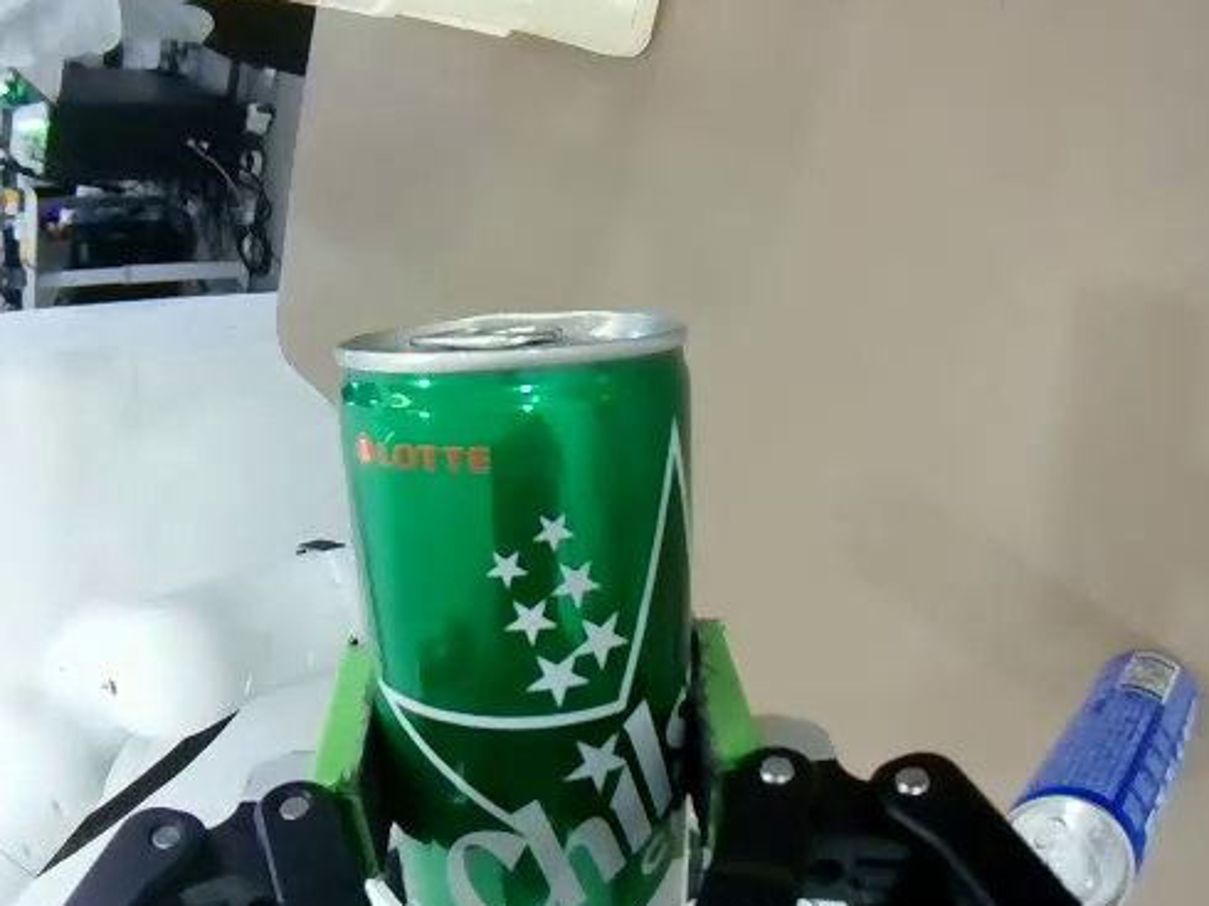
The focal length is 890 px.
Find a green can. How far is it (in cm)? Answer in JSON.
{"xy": [516, 443], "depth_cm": 10.6}
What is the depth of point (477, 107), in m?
0.562
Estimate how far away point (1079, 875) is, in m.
0.219
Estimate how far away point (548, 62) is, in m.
0.508
